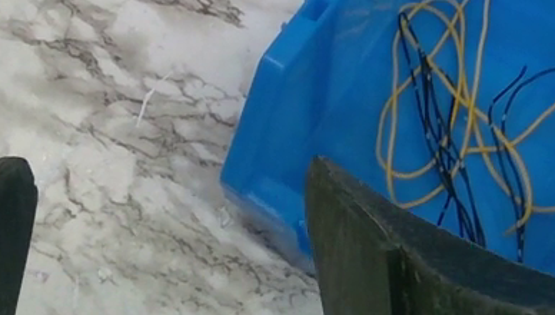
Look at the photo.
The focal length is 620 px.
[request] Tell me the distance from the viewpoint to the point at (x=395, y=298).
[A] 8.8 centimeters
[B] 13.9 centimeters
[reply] A
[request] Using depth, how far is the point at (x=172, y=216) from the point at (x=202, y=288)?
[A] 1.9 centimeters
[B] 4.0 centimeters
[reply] B
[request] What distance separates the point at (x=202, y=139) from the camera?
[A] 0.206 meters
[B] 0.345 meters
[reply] B
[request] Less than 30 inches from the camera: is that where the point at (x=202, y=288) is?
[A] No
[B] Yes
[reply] B
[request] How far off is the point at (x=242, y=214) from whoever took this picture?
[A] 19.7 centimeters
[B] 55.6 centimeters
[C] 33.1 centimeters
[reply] C
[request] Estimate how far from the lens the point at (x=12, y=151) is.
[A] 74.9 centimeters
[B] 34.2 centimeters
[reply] B
